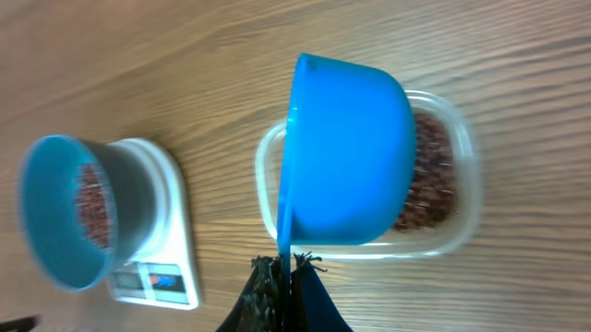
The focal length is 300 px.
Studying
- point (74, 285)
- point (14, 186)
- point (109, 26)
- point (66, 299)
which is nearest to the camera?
point (74, 285)

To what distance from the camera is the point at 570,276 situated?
0.23 meters

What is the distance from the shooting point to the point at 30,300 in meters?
0.54

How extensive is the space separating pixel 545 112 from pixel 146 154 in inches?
15.42

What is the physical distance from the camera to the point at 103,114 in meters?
0.43

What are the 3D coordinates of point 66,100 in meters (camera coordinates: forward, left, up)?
(0.463, 0.353, 0.100)

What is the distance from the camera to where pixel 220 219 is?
359 mm

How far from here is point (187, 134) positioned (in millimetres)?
370

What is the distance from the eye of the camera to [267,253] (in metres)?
0.34

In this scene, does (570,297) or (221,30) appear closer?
(570,297)

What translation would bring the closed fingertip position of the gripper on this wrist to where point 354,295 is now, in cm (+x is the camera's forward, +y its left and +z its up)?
(20.5, -6.2, -9.7)

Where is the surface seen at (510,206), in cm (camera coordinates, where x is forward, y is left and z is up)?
(24.2, -17.7, -3.4)

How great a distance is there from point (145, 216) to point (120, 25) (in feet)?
0.89

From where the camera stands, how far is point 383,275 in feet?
0.94

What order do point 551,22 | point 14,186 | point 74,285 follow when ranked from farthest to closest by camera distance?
1. point 14,186
2. point 74,285
3. point 551,22

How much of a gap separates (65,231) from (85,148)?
158 millimetres

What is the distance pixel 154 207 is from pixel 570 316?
398mm

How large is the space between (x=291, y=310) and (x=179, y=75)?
0.36 metres

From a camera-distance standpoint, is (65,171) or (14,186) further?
(14,186)

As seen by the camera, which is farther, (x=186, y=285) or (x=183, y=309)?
(x=183, y=309)

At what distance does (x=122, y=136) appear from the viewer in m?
0.42

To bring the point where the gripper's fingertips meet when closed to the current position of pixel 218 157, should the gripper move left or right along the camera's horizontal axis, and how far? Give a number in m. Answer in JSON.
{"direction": "left", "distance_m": 0.088}

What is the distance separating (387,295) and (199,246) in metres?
0.23

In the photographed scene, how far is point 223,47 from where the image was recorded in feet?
1.12

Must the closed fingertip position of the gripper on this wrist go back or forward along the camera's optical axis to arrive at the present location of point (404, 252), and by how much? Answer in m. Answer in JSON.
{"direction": "forward", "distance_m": 0.121}

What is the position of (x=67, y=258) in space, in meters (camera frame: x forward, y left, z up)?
(0.357, 0.271, -0.113)

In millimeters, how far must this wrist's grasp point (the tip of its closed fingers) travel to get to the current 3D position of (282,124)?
158
